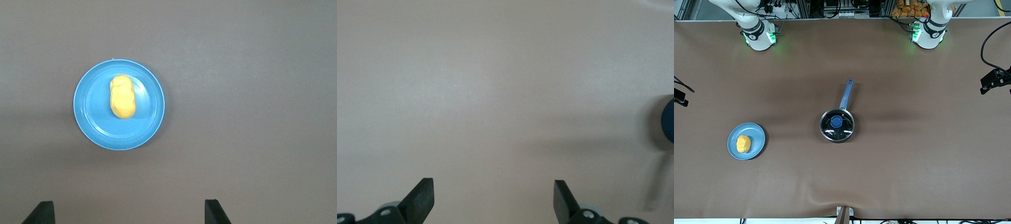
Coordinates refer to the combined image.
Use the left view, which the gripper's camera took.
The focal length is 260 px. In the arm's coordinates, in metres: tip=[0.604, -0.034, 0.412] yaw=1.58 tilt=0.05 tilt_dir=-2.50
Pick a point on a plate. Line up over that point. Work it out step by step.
Plate: pixel (149, 121)
Where the gripper would land: (145, 123)
Error right in the image ≈ 0.010 m
Error up in the image ≈ 0.005 m
Image right, in the arm's axes = (cos(yaw), sin(yaw)) = (cos(1.58), sin(1.58)) = (-0.009, 1.000)
Image up, in the arm's axes = (-sin(yaw), cos(yaw)) = (-1.000, -0.009)
Move = error right × image right + error up × image up = 0.010 × (-0.009, 1.000) + 0.005 × (-1.000, -0.009) = (-0.005, 0.010) m
Target = tip + move = (0.604, -0.034) + (-0.005, 0.010) = (0.599, -0.024) m
Distance to move = √((-0.005)² + 0.010²) = 0.011 m
Lined up already (within 0.02 m)? 0.011 < 0.02, so yes
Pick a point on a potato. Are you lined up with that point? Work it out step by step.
Potato: pixel (123, 97)
Where the gripper would land: (145, 123)
Error right in the image ≈ -0.042 m
Error up in the image ≈ 0.060 m
Image right, in the arm's axes = (cos(yaw), sin(yaw)) = (cos(1.58), sin(1.58)) = (-0.009, 1.000)
Image up, in the arm's axes = (-sin(yaw), cos(yaw)) = (-1.000, -0.009)
Move = error right × image right + error up × image up = -0.042 × (-0.009, 1.000) + 0.060 × (-1.000, -0.009) = (-0.060, -0.043) m
Target = tip + move = (0.604, -0.034) + (-0.060, -0.043) = (0.544, -0.077) m
Distance to move = √((-0.060)² + (-0.043)²) = 0.074 m
Lined up (within 0.02 m)? 0.074 ≥ 0.02, so no
